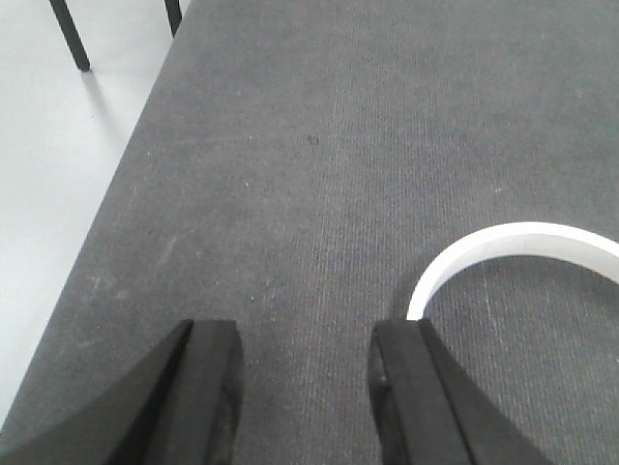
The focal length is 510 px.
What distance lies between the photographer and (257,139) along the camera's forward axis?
378 mm

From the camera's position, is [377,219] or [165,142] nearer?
[377,219]

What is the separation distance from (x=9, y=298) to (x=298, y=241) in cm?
122.2

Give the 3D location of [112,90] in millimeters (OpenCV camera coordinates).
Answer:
(-680, -490, 1738)

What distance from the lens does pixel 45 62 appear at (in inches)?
71.87

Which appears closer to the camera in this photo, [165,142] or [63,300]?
[63,300]

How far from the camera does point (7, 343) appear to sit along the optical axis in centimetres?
117.9

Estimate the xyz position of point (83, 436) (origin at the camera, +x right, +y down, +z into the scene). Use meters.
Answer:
(-0.033, 0.030, 0.077)

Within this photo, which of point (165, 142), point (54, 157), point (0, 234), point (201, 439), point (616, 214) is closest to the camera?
point (201, 439)

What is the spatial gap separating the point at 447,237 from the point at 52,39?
2.036 meters

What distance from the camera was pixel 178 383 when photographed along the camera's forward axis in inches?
3.47

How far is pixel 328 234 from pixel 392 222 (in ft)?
0.141

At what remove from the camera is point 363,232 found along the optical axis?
1.081 feet

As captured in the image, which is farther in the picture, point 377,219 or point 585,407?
point 377,219

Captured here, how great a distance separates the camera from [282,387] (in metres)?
0.274

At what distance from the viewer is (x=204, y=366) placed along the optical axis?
0.302ft

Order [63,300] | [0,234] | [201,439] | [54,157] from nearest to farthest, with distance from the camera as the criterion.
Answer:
1. [201,439]
2. [63,300]
3. [0,234]
4. [54,157]

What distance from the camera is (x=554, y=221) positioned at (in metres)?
0.335

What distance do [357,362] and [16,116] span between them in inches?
69.46

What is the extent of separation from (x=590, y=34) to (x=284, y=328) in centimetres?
38.9

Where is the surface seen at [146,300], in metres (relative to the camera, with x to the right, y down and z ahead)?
(-0.097, 0.040, 0.305)

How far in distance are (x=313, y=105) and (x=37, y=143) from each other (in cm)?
148.5

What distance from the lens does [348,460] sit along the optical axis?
0.254 m
